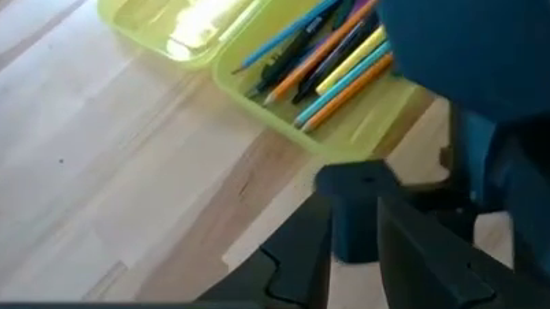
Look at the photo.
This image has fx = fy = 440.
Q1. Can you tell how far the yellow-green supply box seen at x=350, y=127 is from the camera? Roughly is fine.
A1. The camera is 339 millimetres from the yellow-green supply box seen at x=350, y=127.

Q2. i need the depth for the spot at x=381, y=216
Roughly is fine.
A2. About 98 millimetres from the camera.

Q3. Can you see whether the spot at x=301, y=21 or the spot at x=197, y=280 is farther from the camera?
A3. That's the spot at x=301, y=21.

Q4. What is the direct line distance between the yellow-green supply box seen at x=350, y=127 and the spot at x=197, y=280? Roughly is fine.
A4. roughly 157 millimetres

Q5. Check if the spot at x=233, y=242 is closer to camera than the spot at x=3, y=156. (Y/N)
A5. Y

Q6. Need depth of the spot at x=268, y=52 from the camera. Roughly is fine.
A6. Somewhere near 371 millimetres.

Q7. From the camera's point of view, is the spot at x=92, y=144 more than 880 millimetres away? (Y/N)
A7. N

